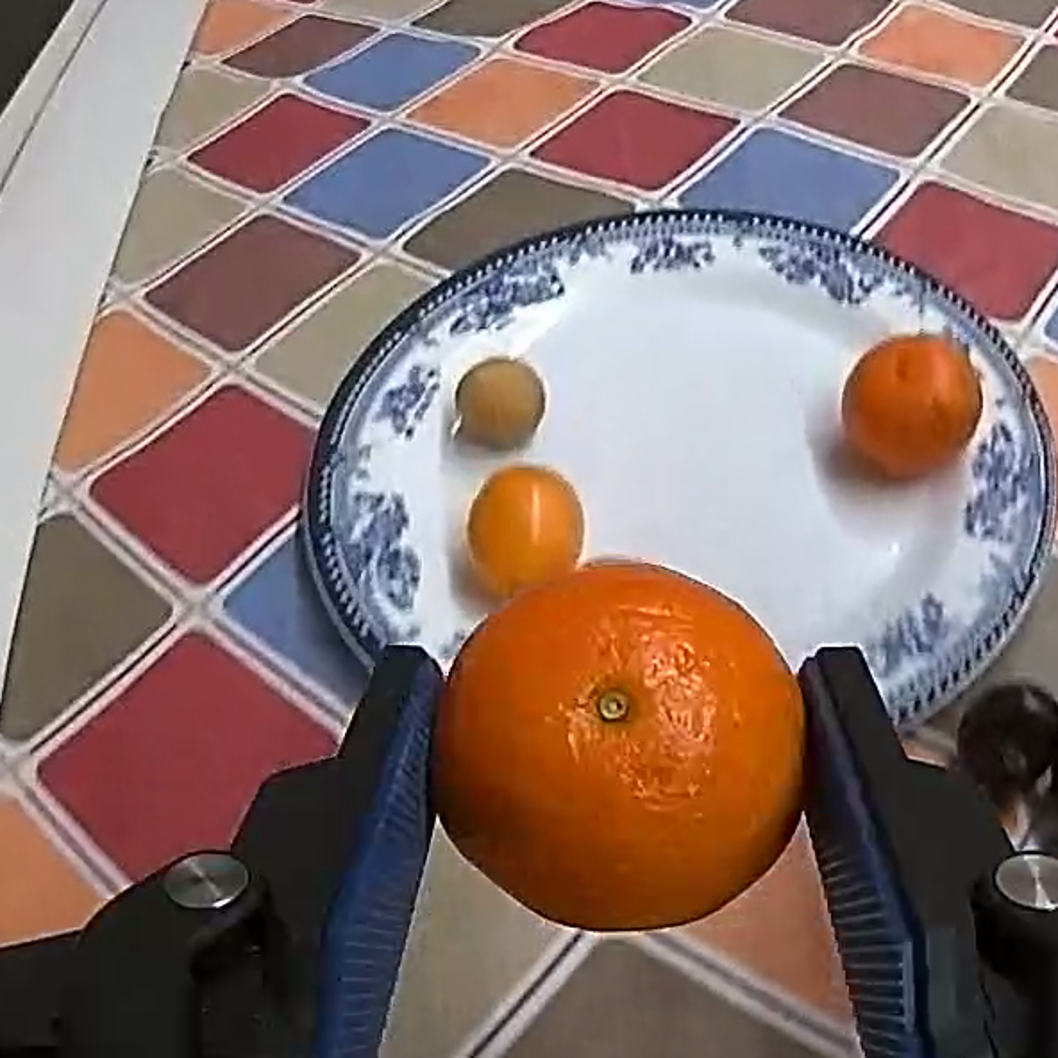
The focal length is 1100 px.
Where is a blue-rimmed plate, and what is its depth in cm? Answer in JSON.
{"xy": [964, 553], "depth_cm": 28.9}
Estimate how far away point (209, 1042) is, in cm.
6.1
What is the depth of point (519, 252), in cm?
39.1
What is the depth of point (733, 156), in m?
0.450
